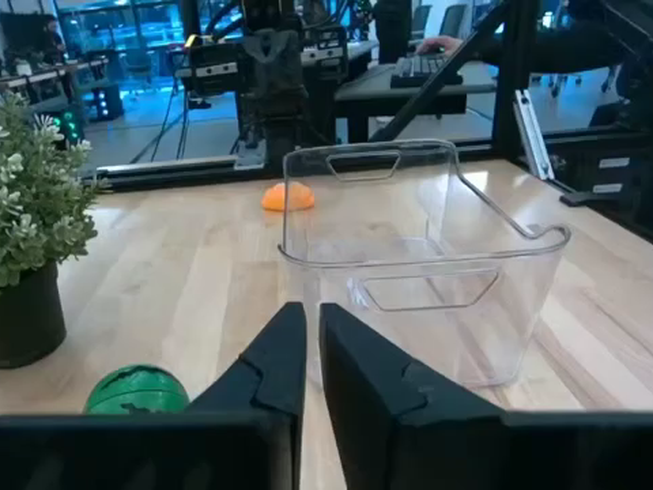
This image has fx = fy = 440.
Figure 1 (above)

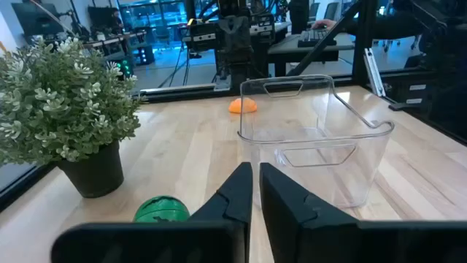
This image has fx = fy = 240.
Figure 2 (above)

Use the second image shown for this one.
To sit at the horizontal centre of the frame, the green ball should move right.
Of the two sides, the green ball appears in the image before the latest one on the left.
